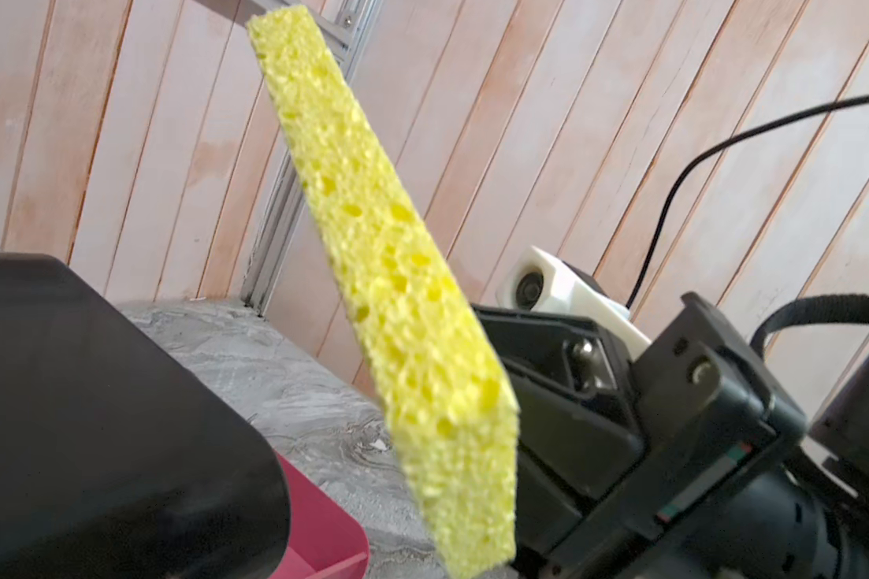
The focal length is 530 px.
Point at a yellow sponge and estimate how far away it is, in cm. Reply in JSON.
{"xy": [436, 369], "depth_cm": 7.3}
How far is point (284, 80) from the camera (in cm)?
11.4
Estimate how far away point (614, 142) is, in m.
0.640
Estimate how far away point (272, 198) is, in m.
0.782
